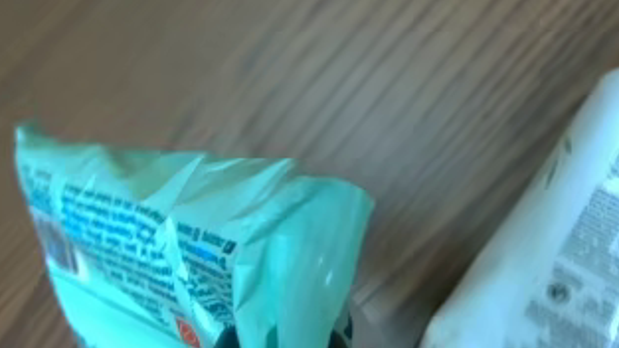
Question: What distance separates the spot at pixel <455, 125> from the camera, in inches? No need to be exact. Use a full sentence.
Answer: The estimated depth of the spot at pixel <455, 125> from the camera is 11 inches.

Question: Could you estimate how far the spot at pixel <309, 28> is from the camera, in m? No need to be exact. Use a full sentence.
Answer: The range from the camera to the spot at pixel <309, 28> is 0.31 meters.

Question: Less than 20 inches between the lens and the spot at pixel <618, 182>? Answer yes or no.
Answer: Yes.

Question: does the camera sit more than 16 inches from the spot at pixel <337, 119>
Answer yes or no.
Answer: No.

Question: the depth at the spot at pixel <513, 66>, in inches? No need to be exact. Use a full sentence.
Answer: The distance from the camera to the spot at pixel <513, 66> is 11 inches.

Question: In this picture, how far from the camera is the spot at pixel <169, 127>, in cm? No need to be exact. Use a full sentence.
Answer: From the viewpoint of this photo, the spot at pixel <169, 127> is 32 centimeters away.

